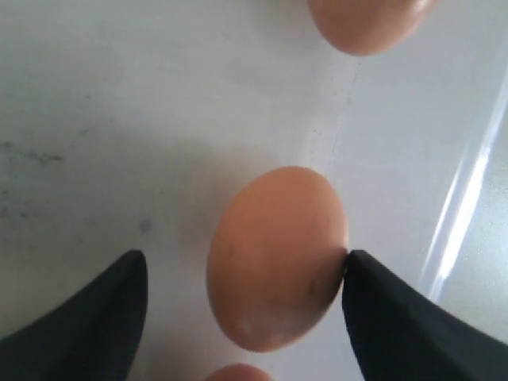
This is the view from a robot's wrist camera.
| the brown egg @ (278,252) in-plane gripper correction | 0.7 centimeters right / 1.5 centimeters up |
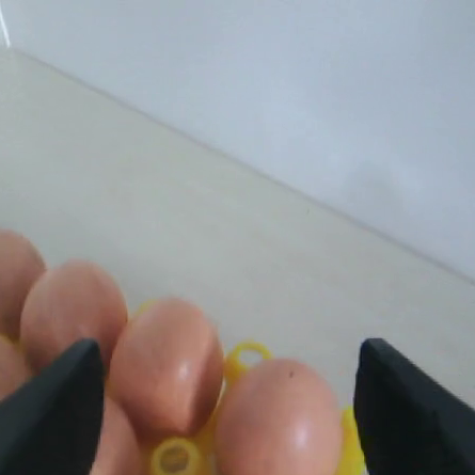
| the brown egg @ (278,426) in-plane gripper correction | 1.4 centimeters right / 4.2 centimeters down |
